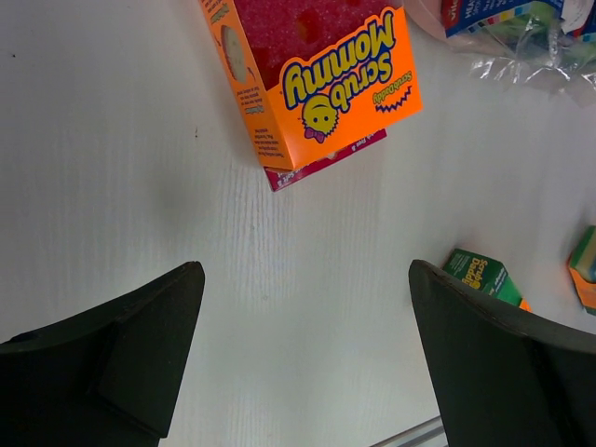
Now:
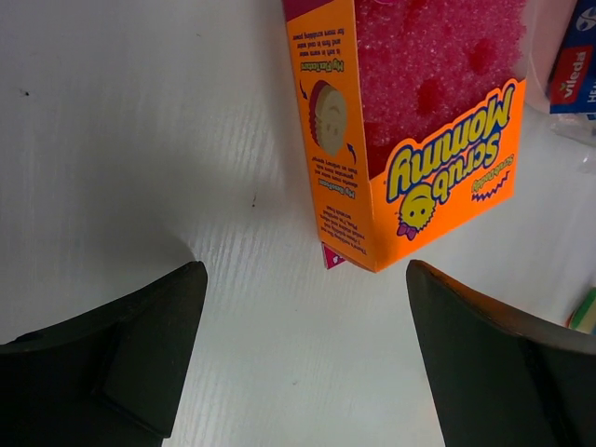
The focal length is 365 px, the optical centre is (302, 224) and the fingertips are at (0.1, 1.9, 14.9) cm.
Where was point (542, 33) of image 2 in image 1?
out of view
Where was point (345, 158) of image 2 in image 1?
[250, 80]
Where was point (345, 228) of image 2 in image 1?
[268, 142]
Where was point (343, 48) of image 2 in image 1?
out of view
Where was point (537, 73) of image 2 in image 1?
[426, 5]
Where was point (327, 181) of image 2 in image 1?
[248, 107]
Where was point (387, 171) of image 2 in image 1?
[281, 84]
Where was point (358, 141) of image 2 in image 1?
[251, 61]
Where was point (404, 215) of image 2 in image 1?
[308, 121]
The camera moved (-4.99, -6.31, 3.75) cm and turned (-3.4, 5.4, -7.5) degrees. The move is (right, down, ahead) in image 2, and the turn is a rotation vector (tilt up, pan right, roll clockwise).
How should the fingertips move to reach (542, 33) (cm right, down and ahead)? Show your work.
Match in image 1: out of view, so can't triangulate
Depth ~ 18.6 cm
Right of the camera ~ 12.4 cm
Down from the camera ~ -9.9 cm
Offset = (right, down, depth) - fingertips = (12.4, -9.9, 18.6) - (0.1, 1.9, 14.9) = (12.3, -11.8, 3.7) cm
Is that point where the fingertips would close? no
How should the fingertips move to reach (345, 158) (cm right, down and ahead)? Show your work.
Match in image 1: (250, 80)
Lens distortion: small
Without the rotation = (250, 80) rotated by (3.4, -5.4, 7.5) degrees = (234, 44)
Parallax in y = 44 - 158 = -114 px
Pixels from centre = 44 - 224 = -180 px
Depth = (focal length * move down - pixels from centre * move ahead) / parallax = (365 * (-6.31) - (-180) * 3.75) / (-114) = (-2303.15 - (-675)) / (-114) = -1628.15 / (-114) = 14.3 cm
Right of the camera = (x - centre x) * depth / focal length = (345 - 302) * 14.3 / 365 = 1.7 cm
Down from the camera = (y - centre y) * depth / focal length = (158 - 224) * 14.3 / 365 = -2.6 cm
Offset = (right, down, depth) - fingertips = (1.7, -2.6, 14.3) - (0.1, 1.9, 14.9) = (1.6, -4.5, -0.6) cm
Is that point where the fingertips would close? no
